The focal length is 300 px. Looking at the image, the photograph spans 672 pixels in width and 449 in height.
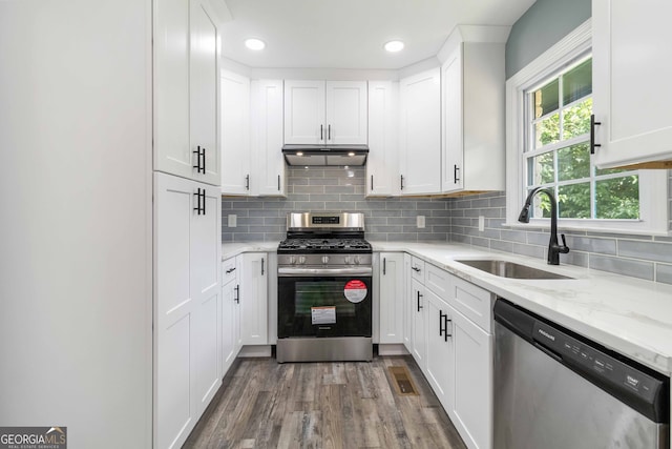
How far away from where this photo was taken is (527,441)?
1001mm

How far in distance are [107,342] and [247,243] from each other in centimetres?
168

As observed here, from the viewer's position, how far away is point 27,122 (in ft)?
3.80

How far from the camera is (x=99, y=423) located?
1.18m

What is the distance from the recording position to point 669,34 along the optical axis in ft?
2.59

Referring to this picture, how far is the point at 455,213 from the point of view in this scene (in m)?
2.97

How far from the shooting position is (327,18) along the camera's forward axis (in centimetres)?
198

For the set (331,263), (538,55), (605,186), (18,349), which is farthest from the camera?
(331,263)

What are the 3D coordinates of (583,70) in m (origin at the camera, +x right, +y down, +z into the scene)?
(1.33, -0.82, 1.61)

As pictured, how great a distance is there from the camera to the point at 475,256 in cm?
201

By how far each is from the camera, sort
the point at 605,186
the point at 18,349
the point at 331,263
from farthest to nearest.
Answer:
the point at 331,263
the point at 605,186
the point at 18,349

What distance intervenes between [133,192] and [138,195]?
0.02 meters

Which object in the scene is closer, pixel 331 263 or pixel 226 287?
pixel 226 287

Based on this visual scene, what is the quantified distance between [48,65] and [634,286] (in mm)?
2395

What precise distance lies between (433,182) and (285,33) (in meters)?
1.59

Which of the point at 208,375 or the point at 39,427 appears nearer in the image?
the point at 39,427

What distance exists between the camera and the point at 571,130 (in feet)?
5.58

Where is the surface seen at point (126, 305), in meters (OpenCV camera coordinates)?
(-0.81, 0.31, 1.16)

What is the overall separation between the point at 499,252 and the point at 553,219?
65 centimetres

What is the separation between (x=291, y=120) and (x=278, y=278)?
1392 millimetres

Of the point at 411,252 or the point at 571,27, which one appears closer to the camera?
the point at 571,27

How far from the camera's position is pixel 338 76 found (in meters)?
2.70

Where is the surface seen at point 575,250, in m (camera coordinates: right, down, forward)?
(1.27, 0.14, 1.59)
